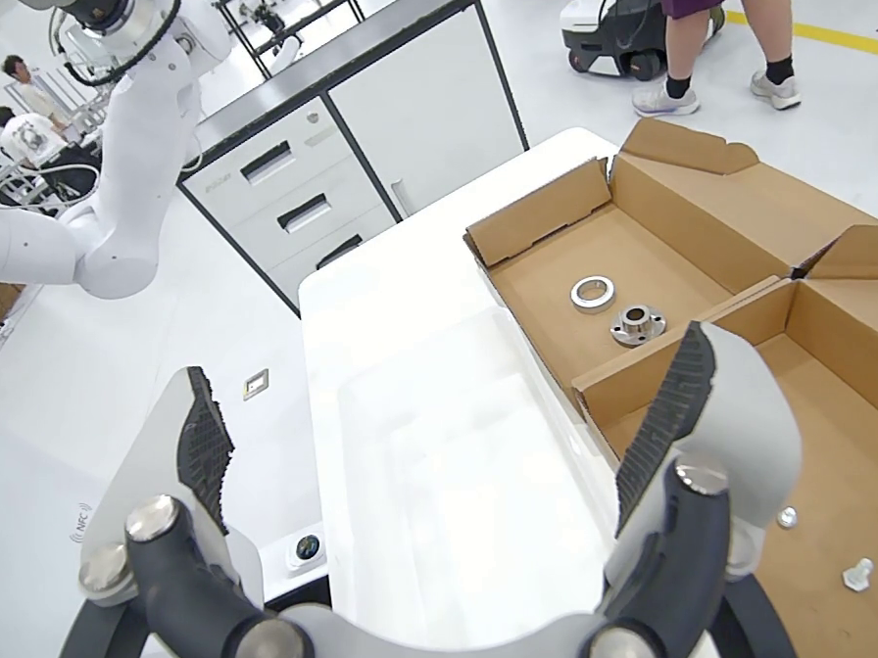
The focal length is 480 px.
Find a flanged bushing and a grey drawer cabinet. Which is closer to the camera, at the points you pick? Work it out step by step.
Flanged bushing: pixel (634, 323), depth ≈ 48.9 cm
Grey drawer cabinet: pixel (359, 132), depth ≈ 102.5 cm
Comparison: 48.9 < 102.5
Answer: flanged bushing
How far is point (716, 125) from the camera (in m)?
1.777
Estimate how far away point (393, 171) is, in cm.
109.9
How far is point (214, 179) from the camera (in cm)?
100.2
